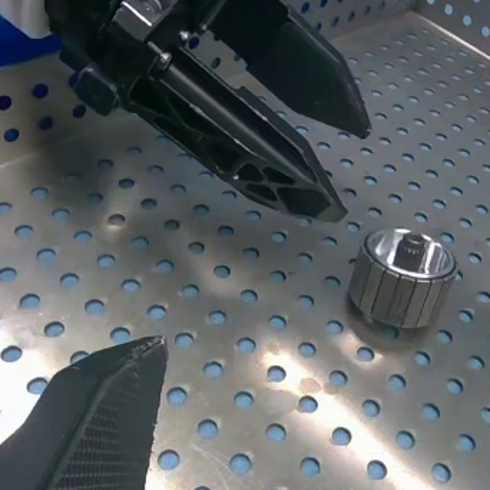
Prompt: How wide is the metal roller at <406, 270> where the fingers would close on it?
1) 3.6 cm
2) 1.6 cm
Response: 1

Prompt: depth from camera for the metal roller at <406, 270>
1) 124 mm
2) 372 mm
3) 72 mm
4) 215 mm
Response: 4

